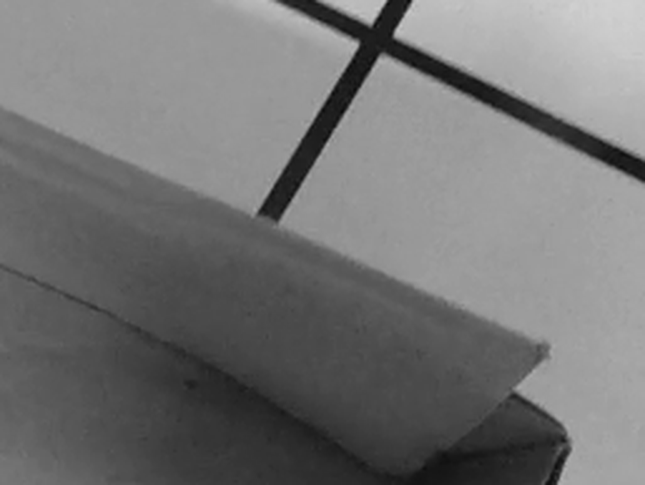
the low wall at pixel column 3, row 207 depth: 135 mm
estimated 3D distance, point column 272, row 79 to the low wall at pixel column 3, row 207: 57 mm
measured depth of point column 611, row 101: 177 mm
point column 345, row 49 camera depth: 176 mm
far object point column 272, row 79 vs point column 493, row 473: point column 272, row 79
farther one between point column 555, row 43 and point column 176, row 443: point column 555, row 43
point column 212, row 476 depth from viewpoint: 154 mm
